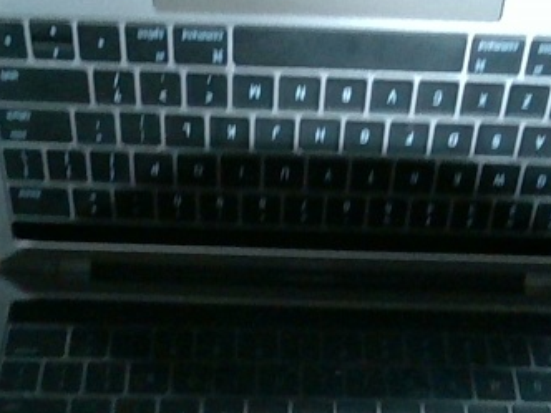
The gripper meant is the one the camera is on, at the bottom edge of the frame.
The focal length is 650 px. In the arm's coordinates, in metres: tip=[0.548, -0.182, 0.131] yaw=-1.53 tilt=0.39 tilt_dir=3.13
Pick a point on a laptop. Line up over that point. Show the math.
Laptop: at (339, 128)
Where the gripper would land: (241, 173)
Error right in the image ≈ 0.042 m
Error up in the image ≈ 0.021 m
Image right, in the arm's axes = (cos(yaw), sin(yaw)) = (cos(-1.53), sin(-1.53)) = (0.041, -0.999)
Image up, in the arm's axes = (-sin(yaw), cos(yaw)) = (0.999, 0.041)
Move = error right × image right + error up × image up = 0.042 × (0.041, -0.999) + 0.021 × (0.999, 0.041) = (0.023, -0.041) m
New position = tip + move = (0.548, -0.182) + (0.023, -0.041) = (0.571, -0.223) m
Length of the move = √(0.023² + (-0.041)²) = 0.047 m
Lined up to begin with (within 0.02 m)? 0.047 ≥ 0.02, so no
